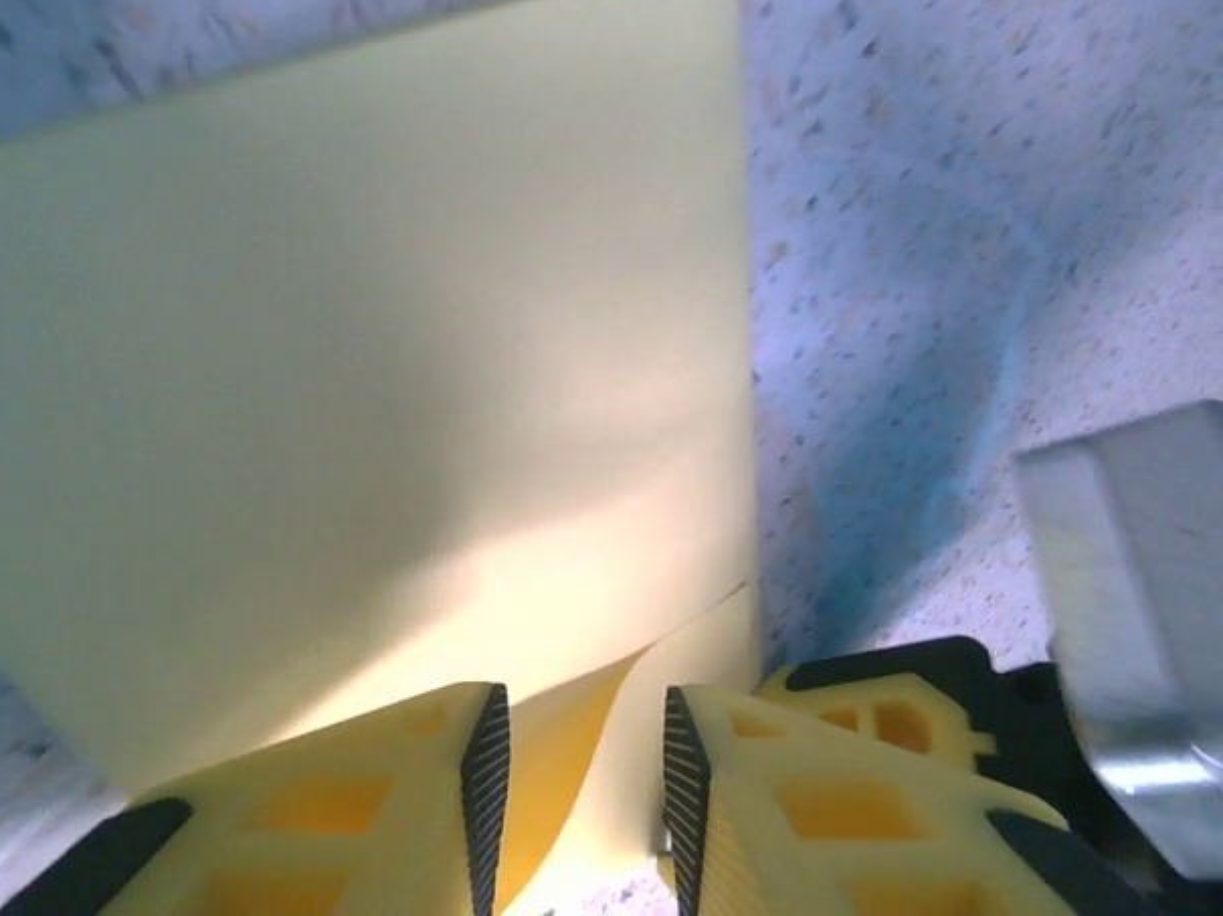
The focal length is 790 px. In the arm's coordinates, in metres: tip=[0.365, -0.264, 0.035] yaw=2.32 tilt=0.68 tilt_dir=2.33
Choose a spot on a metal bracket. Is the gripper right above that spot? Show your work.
Metal bracket: pixel (1133, 613)
Spot straight below the gripper: (489, 623)
Error right in the image ≈ 0.044 m
Error up in the image ≈ 0.018 m
Image right, in the arm's axes = (cos(yaw), sin(yaw)) = (cos(2.32), sin(2.32)) = (-0.681, 0.732)
Image up, in the arm's axes = (-sin(yaw), cos(yaw)) = (-0.732, -0.681)
Move = error right * image right + error up * image up = 0.044 * (-0.681, 0.732) + 0.018 * (-0.732, -0.681) = (-0.043, 0.020) m
Target = tip + move = (0.365, -0.264) + (-0.043, 0.020) = (0.322, -0.244) m
Distance to move = sqrt((-0.043)^2 + 0.020^2) = 0.047 m
Lined up (within 0.02 m)? 0.047 >= 0.02, so no
